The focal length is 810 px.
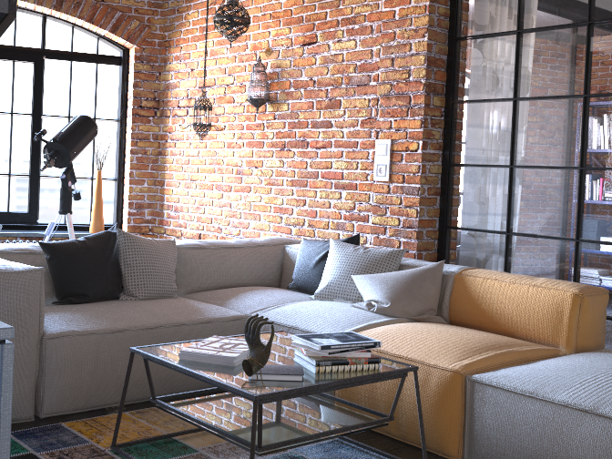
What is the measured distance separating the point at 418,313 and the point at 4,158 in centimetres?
4131

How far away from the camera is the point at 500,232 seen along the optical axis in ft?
15.0

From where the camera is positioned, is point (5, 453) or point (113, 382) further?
point (113, 382)

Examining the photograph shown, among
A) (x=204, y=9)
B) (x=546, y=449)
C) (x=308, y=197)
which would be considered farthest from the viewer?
(x=204, y=9)

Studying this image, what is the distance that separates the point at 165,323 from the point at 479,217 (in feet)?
6.43

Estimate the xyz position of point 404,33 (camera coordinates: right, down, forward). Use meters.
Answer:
(0.59, -1.18, 4.83)

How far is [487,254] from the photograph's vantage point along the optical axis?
4.66 meters

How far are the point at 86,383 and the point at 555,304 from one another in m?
2.13

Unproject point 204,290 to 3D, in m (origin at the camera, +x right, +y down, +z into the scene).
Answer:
(-0.60, 0.36, 4.76)

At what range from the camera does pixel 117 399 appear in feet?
12.0

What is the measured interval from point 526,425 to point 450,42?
2.62m

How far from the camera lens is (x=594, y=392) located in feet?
9.48

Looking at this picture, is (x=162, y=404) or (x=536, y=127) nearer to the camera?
(x=162, y=404)

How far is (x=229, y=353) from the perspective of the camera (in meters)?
2.89

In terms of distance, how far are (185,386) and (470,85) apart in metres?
2.38

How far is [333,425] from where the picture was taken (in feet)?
9.59

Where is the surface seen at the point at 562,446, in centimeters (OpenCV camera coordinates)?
(88, 75, 284)

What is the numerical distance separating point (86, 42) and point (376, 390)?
139ft

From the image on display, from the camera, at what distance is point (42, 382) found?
3.42 meters

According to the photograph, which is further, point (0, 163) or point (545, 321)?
point (0, 163)

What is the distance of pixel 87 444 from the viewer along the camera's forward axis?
313 cm

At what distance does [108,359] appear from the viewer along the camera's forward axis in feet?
11.8

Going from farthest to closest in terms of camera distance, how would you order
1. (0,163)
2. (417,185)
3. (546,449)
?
(0,163)
(417,185)
(546,449)
